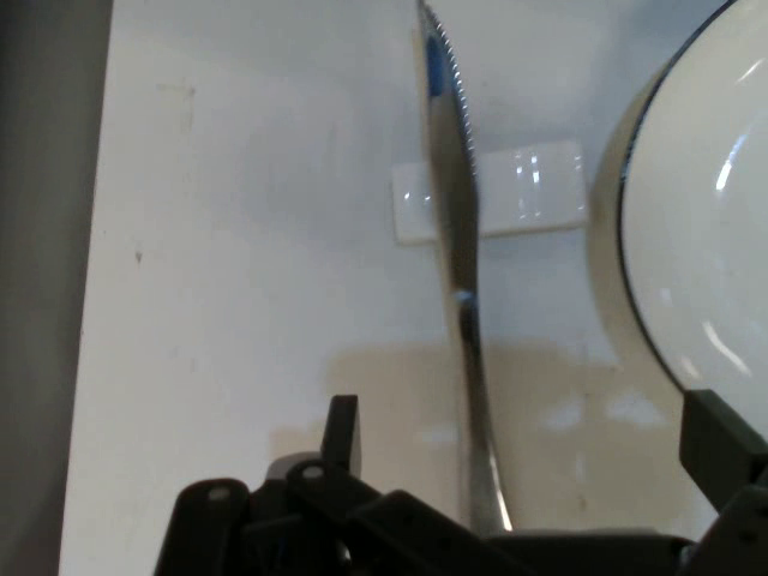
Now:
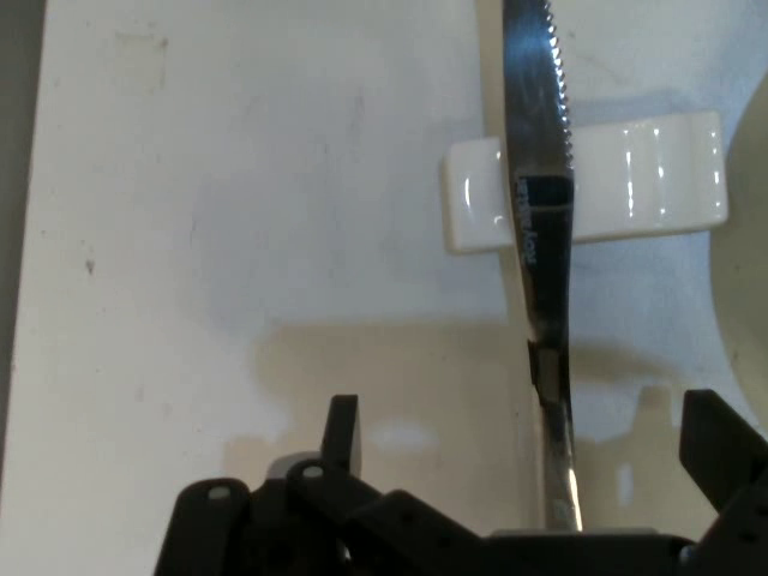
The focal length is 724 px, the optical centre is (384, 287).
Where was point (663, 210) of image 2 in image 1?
[543, 211]
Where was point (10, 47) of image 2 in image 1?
[79, 95]
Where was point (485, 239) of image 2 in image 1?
[419, 234]
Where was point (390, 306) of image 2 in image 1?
[357, 285]
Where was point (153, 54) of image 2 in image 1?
[184, 100]
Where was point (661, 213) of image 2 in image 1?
[542, 213]
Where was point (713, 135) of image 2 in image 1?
[577, 158]
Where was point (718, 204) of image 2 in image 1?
[581, 208]
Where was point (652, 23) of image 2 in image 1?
[543, 75]
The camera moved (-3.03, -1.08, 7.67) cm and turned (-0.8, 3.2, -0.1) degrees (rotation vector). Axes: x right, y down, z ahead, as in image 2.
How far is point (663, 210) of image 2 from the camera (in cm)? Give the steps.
Same point in image 1: (543, 211)
Lens distortion: small
Corrected for the turn = (543, 211) rotated by (0.8, -3.2, 0.1) degrees = (501, 202)
Parallax in x = 501 - 663 = -162 px
Pixels from centre = 501 - 384 = 117 px
Depth = (focal length · move right - pixels from centre · move ahead) / parallax = (724 · (-3.03) - 117 · 7.67) / (-162) = (-2193.72 - 897.39) / (-162) = -3091.11 / (-162) = 19.1 cm
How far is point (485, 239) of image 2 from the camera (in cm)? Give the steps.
Same point in image 1: (419, 234)
Lens distortion: small
Corrected for the turn = (419, 234) rotated by (0.8, -3.2, 0.1) degrees = (379, 224)
Parallax in x = 379 - 485 = -106 px
Pixels from centre = 379 - 384 = -5 px
Depth = (focal length · move right - pixels from centre · move ahead) / parallax = (724 · (-3.03) - (-5) · 7.67) / (-106) = (-2193.72 - (-38.35)) / (-106) = -2155.37 / (-106) = 20.3 cm
